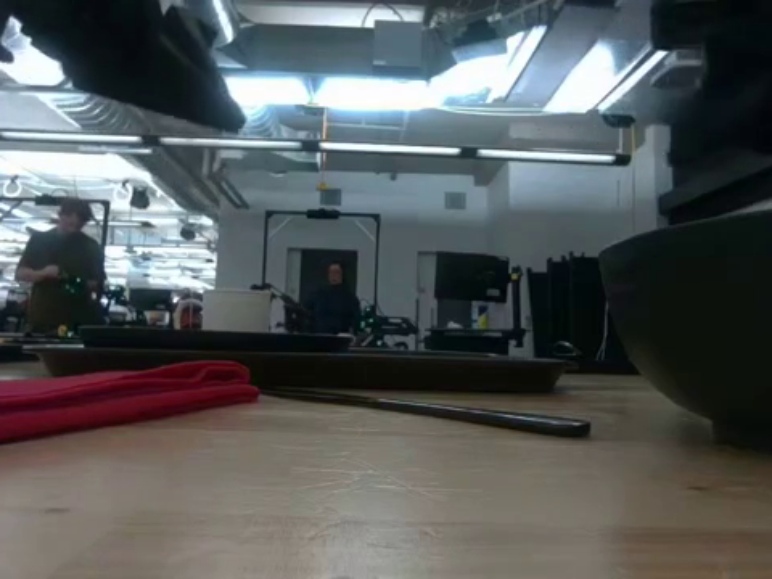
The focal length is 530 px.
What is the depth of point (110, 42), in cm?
25.4
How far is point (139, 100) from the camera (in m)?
0.27
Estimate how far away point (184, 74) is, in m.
0.27
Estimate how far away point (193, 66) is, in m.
0.27
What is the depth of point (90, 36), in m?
0.25
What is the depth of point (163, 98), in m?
0.27
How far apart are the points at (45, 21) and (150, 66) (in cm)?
4.7
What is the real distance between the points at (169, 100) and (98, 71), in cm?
3.4
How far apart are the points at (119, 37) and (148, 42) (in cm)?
1.3
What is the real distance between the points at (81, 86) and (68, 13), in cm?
3.2
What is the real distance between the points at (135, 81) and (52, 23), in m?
0.04
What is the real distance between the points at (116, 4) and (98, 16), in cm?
1.2
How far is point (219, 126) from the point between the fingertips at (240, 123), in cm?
1.2
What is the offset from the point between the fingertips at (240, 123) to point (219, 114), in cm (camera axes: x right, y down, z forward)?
-0.9, -0.2, -0.7
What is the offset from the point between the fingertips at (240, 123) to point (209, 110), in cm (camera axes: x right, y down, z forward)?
-1.4, -0.4, -0.8
